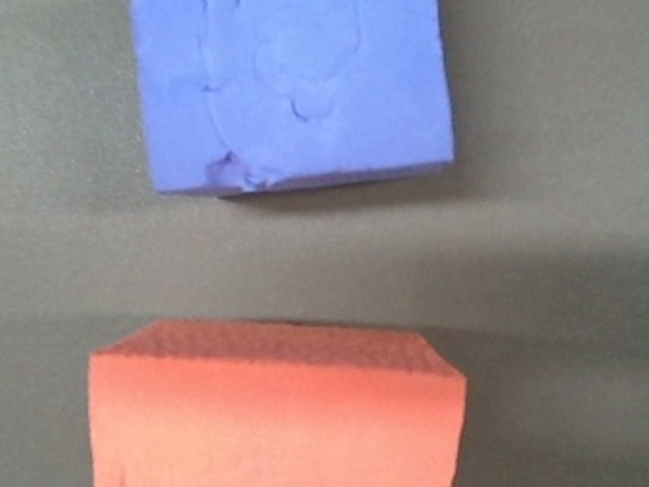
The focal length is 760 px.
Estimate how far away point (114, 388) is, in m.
0.117
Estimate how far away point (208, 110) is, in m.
0.152
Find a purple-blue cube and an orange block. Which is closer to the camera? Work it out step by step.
Purple-blue cube: pixel (286, 24), depth ≈ 15.0 cm
Orange block: pixel (276, 460), depth ≈ 11.9 cm
Compare the depths: 11.9 < 15.0
Closer: orange block
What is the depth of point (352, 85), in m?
0.150
